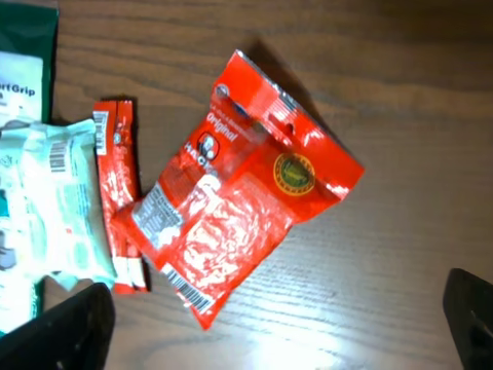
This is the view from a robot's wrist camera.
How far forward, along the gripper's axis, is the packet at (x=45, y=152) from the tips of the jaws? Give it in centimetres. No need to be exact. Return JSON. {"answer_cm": 16}
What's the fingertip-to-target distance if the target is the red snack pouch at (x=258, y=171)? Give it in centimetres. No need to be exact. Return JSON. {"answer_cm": 12}
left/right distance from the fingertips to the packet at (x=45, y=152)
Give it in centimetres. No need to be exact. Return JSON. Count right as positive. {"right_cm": -17}
